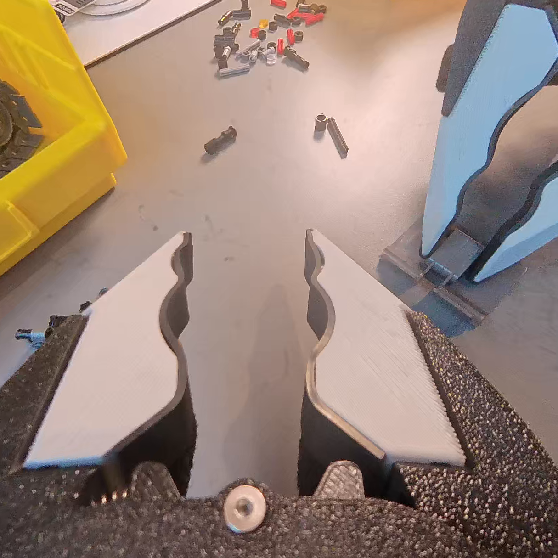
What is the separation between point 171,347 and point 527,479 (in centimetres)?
7.0

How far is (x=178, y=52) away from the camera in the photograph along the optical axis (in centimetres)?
29.8

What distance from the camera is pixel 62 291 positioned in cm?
19.5

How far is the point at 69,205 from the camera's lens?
0.623 ft

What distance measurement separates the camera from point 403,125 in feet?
0.802

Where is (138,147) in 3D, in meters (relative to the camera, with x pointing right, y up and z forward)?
(-0.098, 0.091, 0.247)

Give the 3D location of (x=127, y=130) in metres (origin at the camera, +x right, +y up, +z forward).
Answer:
(-0.110, 0.107, 0.256)

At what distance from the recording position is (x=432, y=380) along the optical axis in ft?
0.261

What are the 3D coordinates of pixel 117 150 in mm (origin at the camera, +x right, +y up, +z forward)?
(-89, 70, 195)

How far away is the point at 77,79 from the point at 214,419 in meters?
0.170

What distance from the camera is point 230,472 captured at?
152mm

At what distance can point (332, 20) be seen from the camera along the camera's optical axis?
0.307 metres

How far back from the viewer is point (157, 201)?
0.733ft

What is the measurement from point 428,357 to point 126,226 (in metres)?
0.187

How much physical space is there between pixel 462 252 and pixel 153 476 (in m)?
0.168

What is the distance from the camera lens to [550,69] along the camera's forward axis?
0.462 feet

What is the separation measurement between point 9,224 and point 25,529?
0.162m

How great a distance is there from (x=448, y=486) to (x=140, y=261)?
7.18 inches
